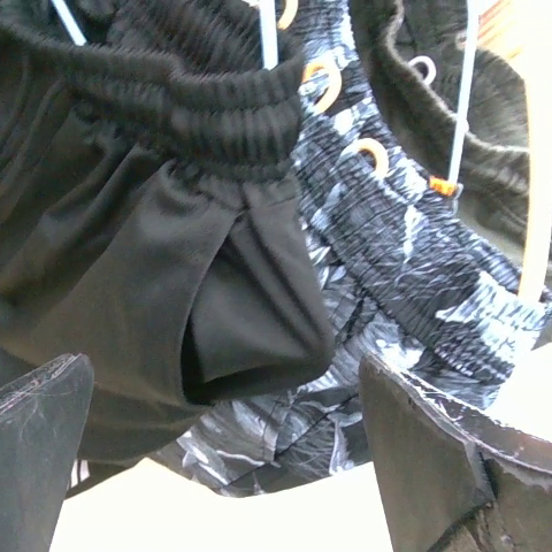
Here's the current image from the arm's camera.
[INFO] the black cloth at (81, 163) horizontal side vs hand: Left.
[INFO] forward gap from the jaw tips along the gripper's pointing direction to the black cloth at (81, 163): 11.3 centimetres.
